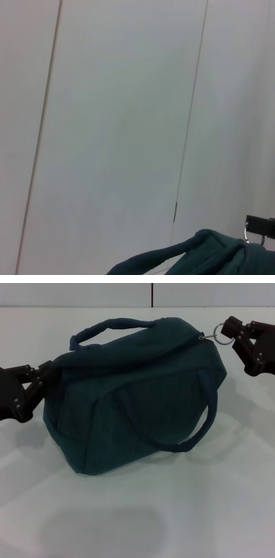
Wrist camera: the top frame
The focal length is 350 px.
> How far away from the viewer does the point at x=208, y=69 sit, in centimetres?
about 79.5 centimetres
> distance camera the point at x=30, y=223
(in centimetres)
about 45.9 centimetres
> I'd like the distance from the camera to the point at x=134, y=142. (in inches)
about 24.0 inches
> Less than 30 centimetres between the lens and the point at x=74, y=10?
no
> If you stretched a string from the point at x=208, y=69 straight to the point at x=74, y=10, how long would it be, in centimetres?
about 40.3 centimetres
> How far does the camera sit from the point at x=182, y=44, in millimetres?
about 698 millimetres
